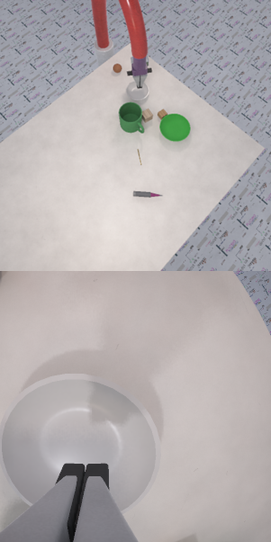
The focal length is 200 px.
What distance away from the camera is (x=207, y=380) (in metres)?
0.13

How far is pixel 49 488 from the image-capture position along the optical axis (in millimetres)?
120

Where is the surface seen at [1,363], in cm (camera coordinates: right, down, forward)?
(-8.7, -2.9, 10.8)

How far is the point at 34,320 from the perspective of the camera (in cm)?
10.7

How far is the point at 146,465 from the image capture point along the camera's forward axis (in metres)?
0.12

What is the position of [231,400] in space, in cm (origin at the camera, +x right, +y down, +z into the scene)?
(7.2, -0.4, 13.9)

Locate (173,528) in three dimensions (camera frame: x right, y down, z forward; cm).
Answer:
(3.7, 10.6, 15.3)

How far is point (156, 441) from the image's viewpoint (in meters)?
0.11

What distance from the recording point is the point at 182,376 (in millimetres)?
129

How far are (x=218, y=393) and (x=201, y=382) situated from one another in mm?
17

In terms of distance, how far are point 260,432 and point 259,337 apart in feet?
0.25

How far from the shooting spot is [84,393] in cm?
11.1

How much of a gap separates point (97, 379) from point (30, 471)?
0.08 metres

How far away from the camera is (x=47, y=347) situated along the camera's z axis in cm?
11.2

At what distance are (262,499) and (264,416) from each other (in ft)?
0.30

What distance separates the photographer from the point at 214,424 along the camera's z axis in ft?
0.46
